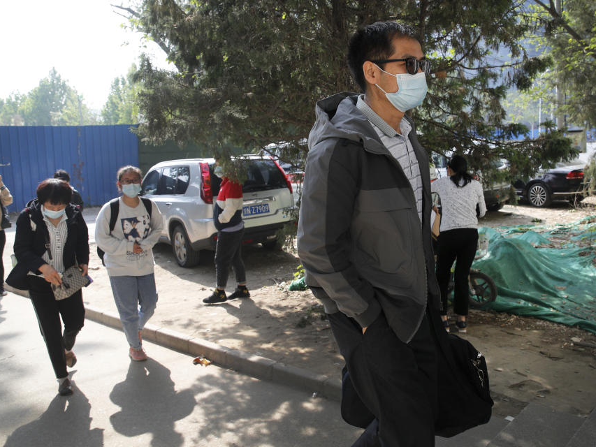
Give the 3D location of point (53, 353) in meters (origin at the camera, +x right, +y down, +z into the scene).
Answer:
(-2.11, 1.12, 4.38)

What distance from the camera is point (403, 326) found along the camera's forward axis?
2012 mm

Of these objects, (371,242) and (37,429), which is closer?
(371,242)

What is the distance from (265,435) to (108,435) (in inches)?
45.7

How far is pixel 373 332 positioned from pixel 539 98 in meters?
11.2

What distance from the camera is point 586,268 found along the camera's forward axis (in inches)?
283

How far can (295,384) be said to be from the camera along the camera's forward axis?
454 cm

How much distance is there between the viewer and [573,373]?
4383mm

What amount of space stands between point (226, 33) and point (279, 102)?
3.31 ft

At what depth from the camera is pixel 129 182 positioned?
5030 millimetres

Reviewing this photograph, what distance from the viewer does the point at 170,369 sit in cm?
505

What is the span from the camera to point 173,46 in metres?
6.33

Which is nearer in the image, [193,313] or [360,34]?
[360,34]

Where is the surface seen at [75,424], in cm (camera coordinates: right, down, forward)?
(-172, 156, 392)

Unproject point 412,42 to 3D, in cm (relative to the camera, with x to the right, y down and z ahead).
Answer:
(52, -82, 234)

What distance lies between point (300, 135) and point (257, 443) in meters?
3.97

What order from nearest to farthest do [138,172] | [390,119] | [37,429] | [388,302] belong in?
[388,302], [390,119], [37,429], [138,172]

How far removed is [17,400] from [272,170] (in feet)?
19.2

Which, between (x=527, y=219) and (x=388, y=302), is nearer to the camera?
(x=388, y=302)

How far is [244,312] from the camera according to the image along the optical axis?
6573 mm

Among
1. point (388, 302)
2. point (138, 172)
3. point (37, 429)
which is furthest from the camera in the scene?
point (138, 172)

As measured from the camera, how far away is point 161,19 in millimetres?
5799

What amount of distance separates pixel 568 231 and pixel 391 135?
9197mm
